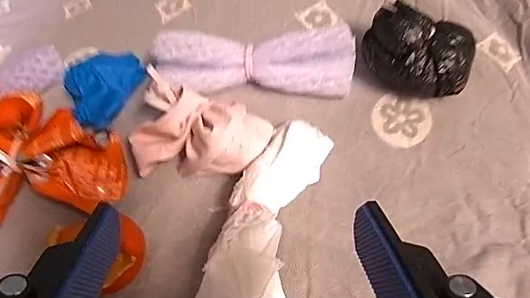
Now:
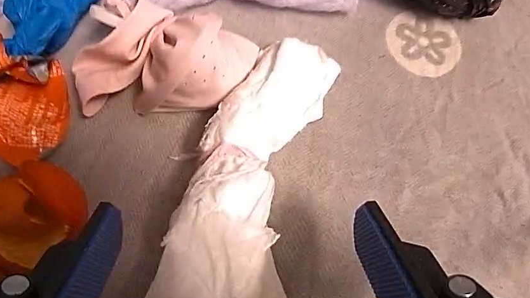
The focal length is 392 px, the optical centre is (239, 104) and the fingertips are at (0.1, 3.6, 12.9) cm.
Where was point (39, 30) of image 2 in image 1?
[100, 106]
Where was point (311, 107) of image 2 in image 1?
[311, 172]
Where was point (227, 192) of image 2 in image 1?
[249, 235]
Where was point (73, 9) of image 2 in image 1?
[125, 89]
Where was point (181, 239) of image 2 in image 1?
[216, 266]
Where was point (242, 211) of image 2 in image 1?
[259, 247]
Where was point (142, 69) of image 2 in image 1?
[186, 143]
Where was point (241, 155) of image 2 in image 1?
[258, 210]
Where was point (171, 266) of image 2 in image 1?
[209, 284]
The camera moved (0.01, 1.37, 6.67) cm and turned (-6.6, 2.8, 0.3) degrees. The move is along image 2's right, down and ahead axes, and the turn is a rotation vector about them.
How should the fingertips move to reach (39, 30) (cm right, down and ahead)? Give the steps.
Same point in image 1: (100, 106)
Lens distortion: too large to triangulate
Depth ≈ 20.4 cm
Right of the camera ≈ -11.6 cm
Down from the camera ≈ -4.3 cm
Offset = (right, down, depth) − fingertips = (-11.6, -4.3, 20.4) − (0.1, 3.6, 12.9) = (-11.7, -7.9, 7.5) cm
Between the fingers? no
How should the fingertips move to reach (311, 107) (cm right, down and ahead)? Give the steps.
Same point in image 1: (311, 172)
Lens distortion: small
Without the rotation = (311, 172) rotated by (6.6, -2.8, -0.3) degrees = (291, 126)
Parallax in x = 291 − 311 = -20 px
Pixels from centre = 291 − 239 = 52 px
Depth = (focal length × move right − pixels from centre × move ahead) ÷ parallax = (392 × 0.01 − 52 × 6.67) ÷ (-20) = (3.92 − 346.84) ÷ (-20) = -342.92 ÷ (-20) = 17.1 cm
Right of the camera = (x − centre x) × depth ÷ focal length = (311 − 239) × 17.1 ÷ 392 = 3.1 cm
Down from the camera = (y − centre y) × depth ÷ focal length = (107 − 104) × 17.1 ÷ 392 = 0.1 cm
Offset = (right, down, depth) − fingertips = (3.1, 0.1, 17.1) − (0.1, 3.6, 12.9) = (3.0, -3.5, 4.2) cm
Between the fingers? no
